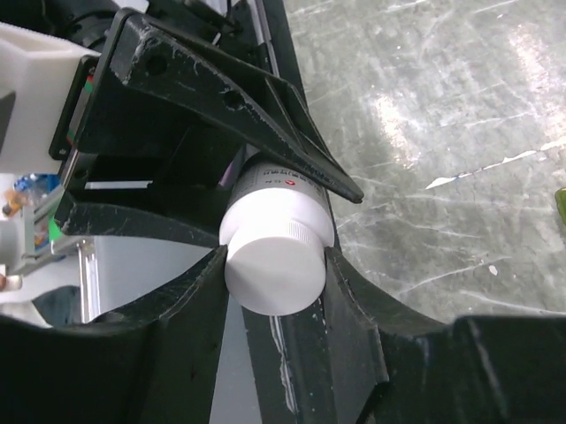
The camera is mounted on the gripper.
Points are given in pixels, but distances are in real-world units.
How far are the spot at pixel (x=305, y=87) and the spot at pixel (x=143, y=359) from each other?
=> Close to 40.1 centimeters.
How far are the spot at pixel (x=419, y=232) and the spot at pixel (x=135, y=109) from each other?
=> Close to 26.5 centimeters.
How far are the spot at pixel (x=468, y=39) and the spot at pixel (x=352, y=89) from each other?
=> Close to 11.8 centimeters.
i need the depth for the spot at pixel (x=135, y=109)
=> I'd estimate 14.5 centimeters.
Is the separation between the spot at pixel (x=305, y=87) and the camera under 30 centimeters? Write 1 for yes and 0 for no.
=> 0
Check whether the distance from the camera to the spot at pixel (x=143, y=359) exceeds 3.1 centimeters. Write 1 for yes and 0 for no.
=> 1
